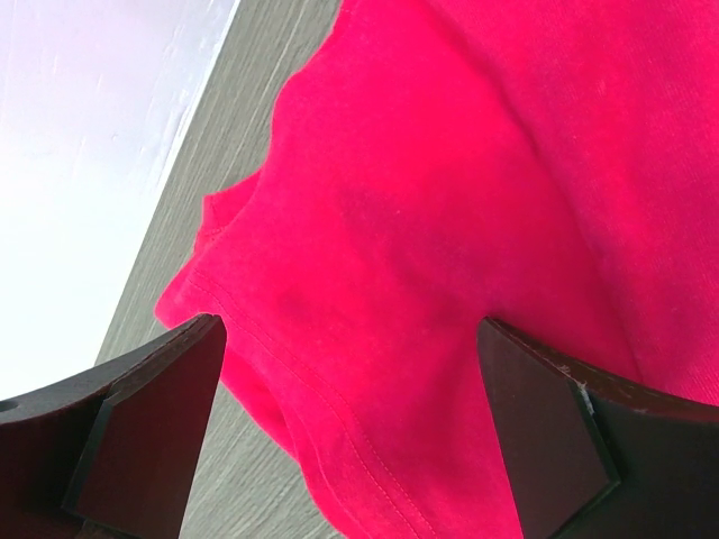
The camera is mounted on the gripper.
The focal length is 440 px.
What's the range from the camera to the hemmed sleeve at pixel [371, 371]? [cm] Digits only. Answer: 17.1
Where is the hemmed sleeve at pixel [371, 371] left-right relative to the gripper fingers, and how far? [cm] Answer: 0.7 right
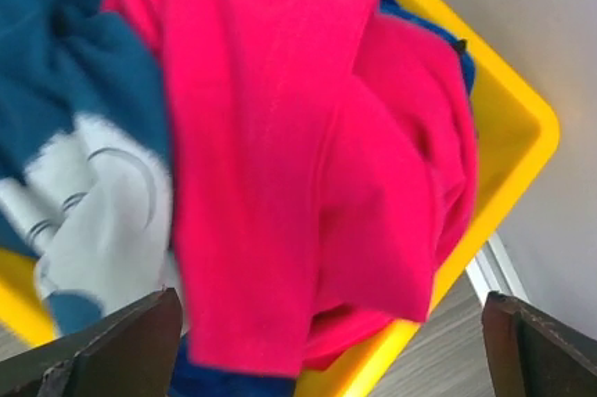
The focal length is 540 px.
What's the range from the camera to the pink-red t-shirt at pixel [299, 148]? [cm] Digits only. Answer: 18.4
Where is the pink-red t-shirt at pixel [299, 148] left-right relative to the gripper fingers, and how far? [cm] Answer: 1.2 left
